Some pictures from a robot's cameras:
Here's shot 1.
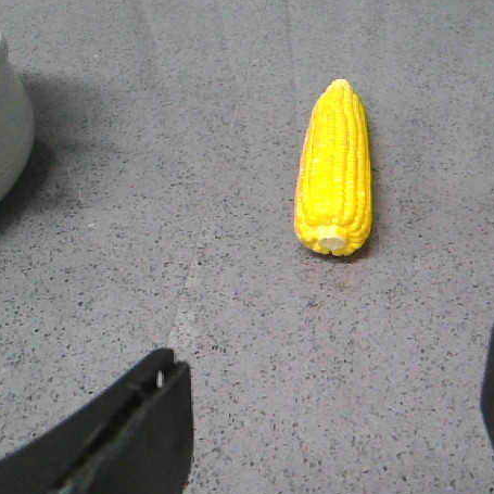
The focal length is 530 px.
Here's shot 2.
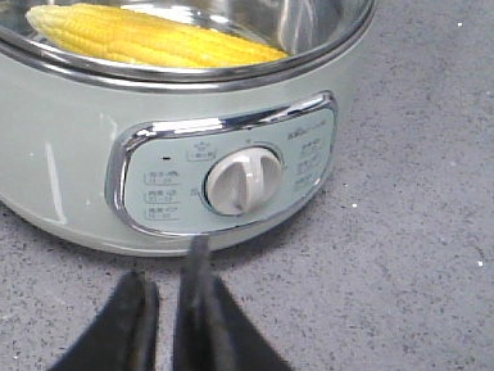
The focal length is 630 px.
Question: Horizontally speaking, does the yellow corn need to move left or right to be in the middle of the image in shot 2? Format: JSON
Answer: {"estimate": "right"}

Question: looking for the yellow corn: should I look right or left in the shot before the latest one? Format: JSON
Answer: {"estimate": "right"}

